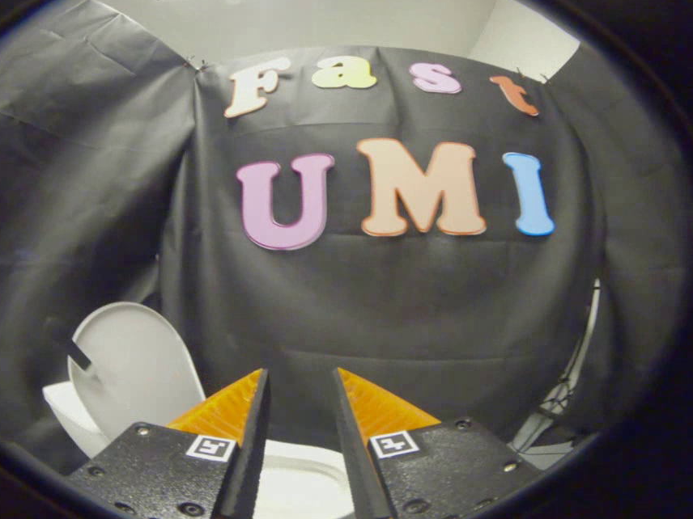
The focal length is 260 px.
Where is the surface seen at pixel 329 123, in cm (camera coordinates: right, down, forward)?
(-3.4, -46.4, 67.6)

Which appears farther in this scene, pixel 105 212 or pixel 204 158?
pixel 204 158

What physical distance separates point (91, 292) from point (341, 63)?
118.6cm

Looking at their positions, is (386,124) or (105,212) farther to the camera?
(386,124)

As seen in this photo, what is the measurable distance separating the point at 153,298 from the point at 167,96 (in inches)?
38.52

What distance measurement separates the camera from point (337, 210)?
0.648m

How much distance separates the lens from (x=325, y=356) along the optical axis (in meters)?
0.609

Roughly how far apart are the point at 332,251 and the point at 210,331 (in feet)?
1.405

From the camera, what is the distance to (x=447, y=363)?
589 mm

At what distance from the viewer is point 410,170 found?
0.645 metres

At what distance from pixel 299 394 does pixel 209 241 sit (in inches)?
21.69

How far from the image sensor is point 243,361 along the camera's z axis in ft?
2.036

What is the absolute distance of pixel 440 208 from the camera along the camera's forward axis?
2.081 ft

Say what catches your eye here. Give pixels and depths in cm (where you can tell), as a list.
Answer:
- raised toilet lid (133, 369)
- toilet bowl (299, 491)
- stand (558, 398)
- black cloth wall (396, 313): 61.2 cm

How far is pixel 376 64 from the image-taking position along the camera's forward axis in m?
0.696

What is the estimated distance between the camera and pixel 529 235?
24.01 inches

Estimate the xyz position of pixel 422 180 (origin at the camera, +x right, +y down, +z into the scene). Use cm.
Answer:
(20.6, -23.4, 64.1)
